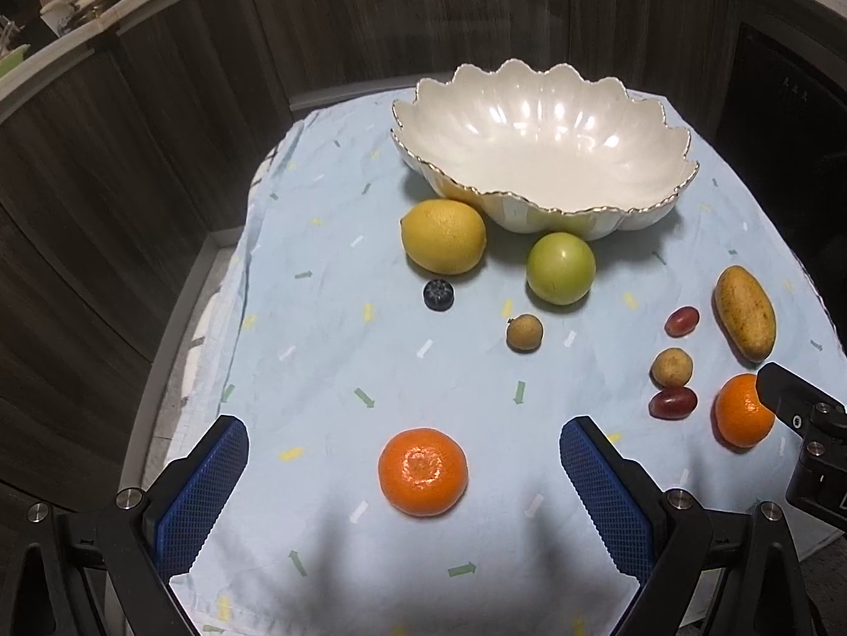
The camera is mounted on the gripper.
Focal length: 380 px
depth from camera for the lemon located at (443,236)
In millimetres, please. It's roughly 246 millimetres from the lens.
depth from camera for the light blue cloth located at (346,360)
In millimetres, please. It's roughly 248 millimetres from the lens.
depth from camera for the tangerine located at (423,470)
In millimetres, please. It's roughly 169 millimetres from the lens.
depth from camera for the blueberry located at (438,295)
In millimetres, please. It's roughly 258 millimetres from the lens.
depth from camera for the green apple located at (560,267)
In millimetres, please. It's roughly 224 millimetres from the lens.
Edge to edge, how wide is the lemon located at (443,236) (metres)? roughly 0.059 metres
